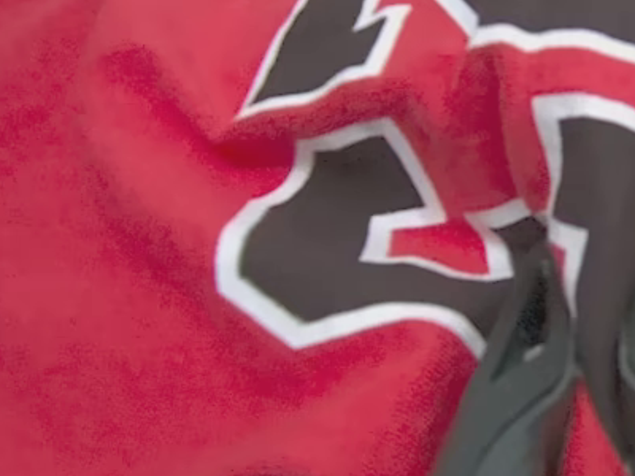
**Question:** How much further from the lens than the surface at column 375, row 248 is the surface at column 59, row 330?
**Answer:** 0.039 metres

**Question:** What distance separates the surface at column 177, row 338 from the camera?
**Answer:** 0.169 metres

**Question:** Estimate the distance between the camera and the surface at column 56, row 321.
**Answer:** 0.186 metres

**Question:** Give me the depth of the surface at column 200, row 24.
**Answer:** 0.197 metres

